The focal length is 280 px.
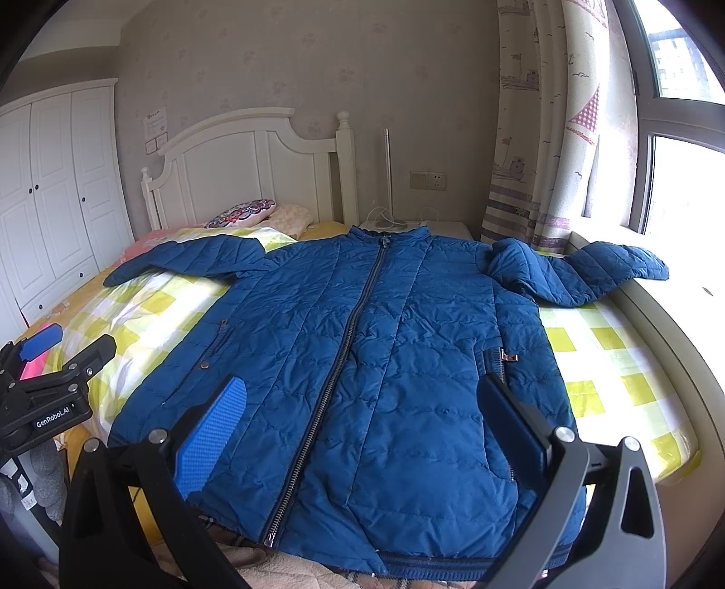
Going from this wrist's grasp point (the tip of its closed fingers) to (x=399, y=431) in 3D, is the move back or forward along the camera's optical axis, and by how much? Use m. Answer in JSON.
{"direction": "forward", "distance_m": 0.096}

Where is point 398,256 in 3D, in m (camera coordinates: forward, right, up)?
(0.566, 0.077, 0.092)

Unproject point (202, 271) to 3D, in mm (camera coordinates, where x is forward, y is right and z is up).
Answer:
(517, -332, 62)

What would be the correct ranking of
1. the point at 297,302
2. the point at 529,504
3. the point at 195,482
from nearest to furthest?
the point at 195,482 < the point at 529,504 < the point at 297,302

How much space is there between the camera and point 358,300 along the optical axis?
43.6 centimetres

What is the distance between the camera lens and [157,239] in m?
1.37

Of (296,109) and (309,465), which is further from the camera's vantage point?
(296,109)

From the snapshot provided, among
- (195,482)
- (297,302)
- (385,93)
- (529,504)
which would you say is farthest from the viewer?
(385,93)

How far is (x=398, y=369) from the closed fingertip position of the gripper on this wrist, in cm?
17.6

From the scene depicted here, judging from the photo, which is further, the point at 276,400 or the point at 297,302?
the point at 297,302

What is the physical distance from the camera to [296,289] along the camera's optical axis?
0.49 metres

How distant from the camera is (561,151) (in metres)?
0.47

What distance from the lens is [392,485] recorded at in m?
0.18

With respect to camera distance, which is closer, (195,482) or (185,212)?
(195,482)

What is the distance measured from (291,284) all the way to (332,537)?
432mm

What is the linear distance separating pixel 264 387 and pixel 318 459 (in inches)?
4.48

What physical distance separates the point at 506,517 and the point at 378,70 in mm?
1478

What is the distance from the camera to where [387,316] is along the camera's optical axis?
0.38 m

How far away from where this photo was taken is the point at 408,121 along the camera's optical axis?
42.51 inches

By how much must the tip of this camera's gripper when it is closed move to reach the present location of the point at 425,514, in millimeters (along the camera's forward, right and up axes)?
(28, 46, -120)

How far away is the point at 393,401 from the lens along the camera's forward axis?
25.7 cm

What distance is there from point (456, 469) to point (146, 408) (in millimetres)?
349

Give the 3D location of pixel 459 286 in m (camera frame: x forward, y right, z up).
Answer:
(0.442, 0.161, 0.024)

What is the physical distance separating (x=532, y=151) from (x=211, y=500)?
117.0 centimetres

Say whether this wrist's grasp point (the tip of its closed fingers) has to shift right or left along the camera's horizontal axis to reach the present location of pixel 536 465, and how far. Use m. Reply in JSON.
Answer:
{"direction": "right", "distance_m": 0.048}

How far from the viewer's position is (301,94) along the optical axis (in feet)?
3.57

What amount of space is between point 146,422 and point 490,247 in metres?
0.69
